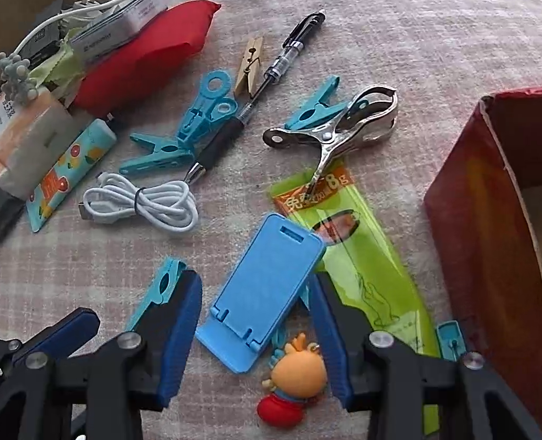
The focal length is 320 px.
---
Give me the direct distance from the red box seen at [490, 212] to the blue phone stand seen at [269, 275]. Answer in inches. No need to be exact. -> 4 in
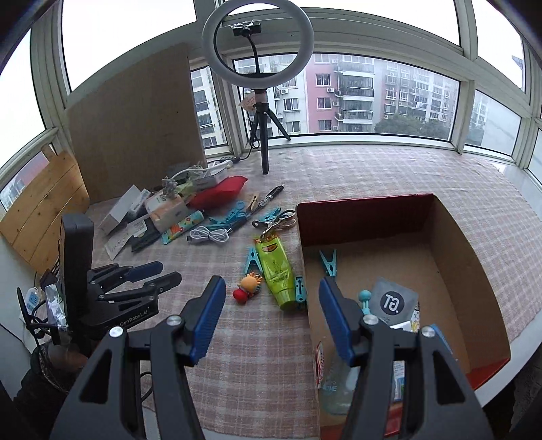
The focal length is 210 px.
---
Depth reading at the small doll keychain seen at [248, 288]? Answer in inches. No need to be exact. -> It's about 11 in away.
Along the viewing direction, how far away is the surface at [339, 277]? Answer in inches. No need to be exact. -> I'd estimate 12 in.
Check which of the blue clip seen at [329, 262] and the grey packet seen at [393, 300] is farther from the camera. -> It's the blue clip.
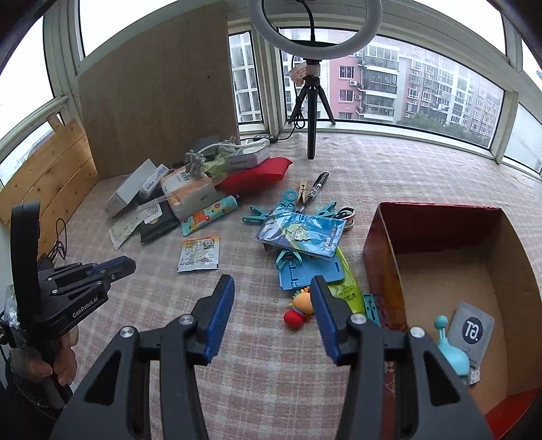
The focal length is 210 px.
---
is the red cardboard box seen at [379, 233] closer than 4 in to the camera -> nope
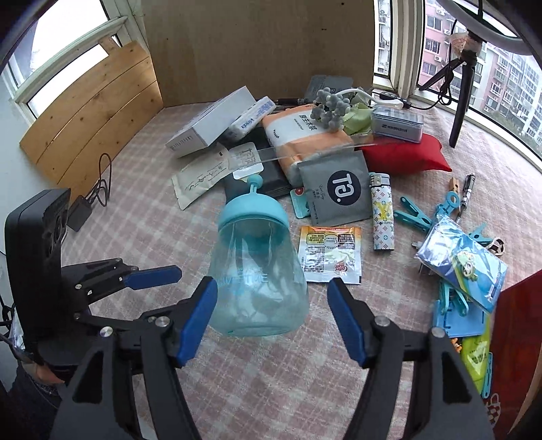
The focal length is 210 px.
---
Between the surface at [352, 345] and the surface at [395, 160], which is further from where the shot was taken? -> The surface at [395, 160] is further away.
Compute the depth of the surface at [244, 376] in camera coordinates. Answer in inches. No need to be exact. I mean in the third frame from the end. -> Roughly 8 in from the viewpoint.
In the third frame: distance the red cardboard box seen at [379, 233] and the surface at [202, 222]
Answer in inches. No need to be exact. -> Roughly 10 in.
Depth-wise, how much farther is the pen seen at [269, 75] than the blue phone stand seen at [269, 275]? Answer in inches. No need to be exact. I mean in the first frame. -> It's 2 in deeper.
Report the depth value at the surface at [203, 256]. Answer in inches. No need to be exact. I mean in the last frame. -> Maybe 9 in.
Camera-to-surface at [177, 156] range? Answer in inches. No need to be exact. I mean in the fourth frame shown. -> Approximately 12 in.
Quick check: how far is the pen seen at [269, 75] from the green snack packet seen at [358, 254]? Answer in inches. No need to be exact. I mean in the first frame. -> Around 5 in, point to point.
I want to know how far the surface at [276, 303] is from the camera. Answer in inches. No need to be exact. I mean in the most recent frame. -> I'd say 5 in.
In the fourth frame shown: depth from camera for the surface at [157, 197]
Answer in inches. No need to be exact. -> I'd estimate 11 in.
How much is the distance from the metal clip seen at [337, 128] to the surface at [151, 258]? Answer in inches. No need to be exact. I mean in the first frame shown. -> About 5 in apart.
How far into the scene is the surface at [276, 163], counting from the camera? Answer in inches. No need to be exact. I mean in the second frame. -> I'd say 22 in.
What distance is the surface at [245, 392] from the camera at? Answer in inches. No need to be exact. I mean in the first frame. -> Around 6 in.
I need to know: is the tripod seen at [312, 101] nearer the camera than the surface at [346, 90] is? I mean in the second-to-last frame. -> yep
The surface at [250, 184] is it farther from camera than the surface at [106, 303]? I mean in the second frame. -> yep
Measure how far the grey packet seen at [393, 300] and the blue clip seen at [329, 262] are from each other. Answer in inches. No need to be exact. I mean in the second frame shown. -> Around 5 in.
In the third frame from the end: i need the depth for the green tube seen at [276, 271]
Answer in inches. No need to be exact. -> The green tube seen at [276, 271] sits about 12 in away.
